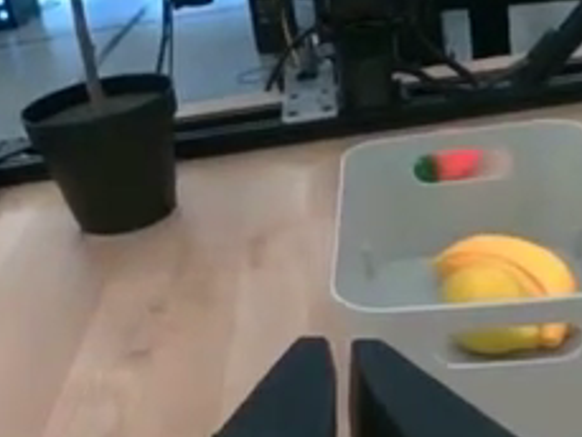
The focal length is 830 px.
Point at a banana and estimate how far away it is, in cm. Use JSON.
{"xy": [537, 268], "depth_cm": 42.0}
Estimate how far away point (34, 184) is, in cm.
76.7
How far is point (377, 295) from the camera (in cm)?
48.0
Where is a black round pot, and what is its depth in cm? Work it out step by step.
Location: (102, 143)
Opposite edges: (97, 106), (126, 232)
Span in the image = √((126 - 97)² + (232 - 106)²) = 129 px
Real span ≈ 10.1 cm
Depth = focal length · real span / span in the image = 830 · 10.1 / 129 = 65.0 cm
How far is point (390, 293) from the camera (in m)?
0.480
